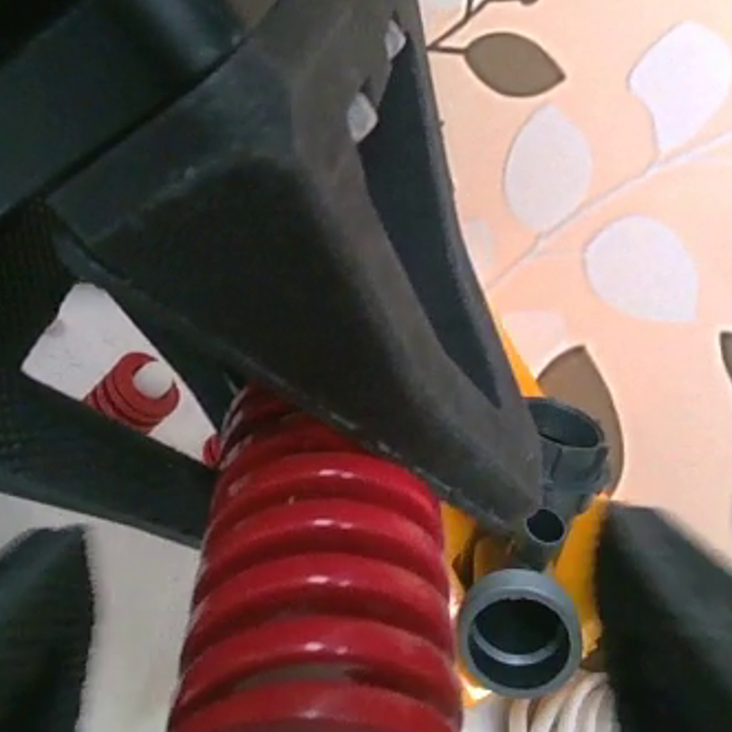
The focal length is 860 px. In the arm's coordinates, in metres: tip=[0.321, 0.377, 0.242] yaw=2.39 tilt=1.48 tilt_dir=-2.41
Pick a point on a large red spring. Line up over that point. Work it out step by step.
Large red spring: pixel (318, 686)
Spot straight below the gripper: (328, 558)
Offset right in the image ~ -0.005 m
Offset up in the image ~ -0.020 m
Image right, in the arm's axes = (cos(yaw), sin(yaw)) = (cos(2.39), sin(2.39)) = (-0.731, 0.683)
Image up, in the arm's axes = (-sin(yaw), cos(yaw)) = (-0.683, -0.731)
Move = offset right * image right + offset up * image up = -0.005 * (-0.731, 0.683) + (-0.020) * (-0.683, -0.731) = (0.017, 0.011) m
Target = tip + move = (0.321, 0.377) + (0.017, 0.011) = (0.338, 0.388) m
Distance to move = sqrt(0.017**2 + 0.011**2) = 0.02025 m
Already lined up (within 0.02 m)? 0.02025 >= 0.02, so no
